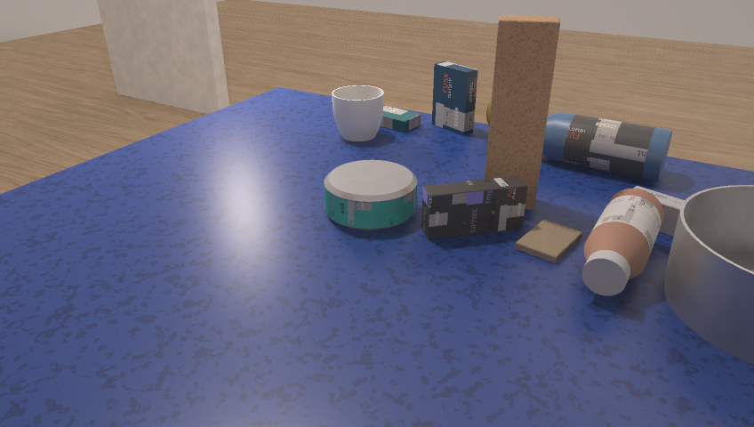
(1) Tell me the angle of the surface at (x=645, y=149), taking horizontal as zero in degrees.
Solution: 64
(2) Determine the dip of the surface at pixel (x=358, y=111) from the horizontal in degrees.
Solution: 88
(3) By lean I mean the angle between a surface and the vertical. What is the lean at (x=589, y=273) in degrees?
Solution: 0
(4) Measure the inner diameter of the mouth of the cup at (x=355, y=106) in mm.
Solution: 59
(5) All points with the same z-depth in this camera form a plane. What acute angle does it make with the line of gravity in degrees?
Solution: 28
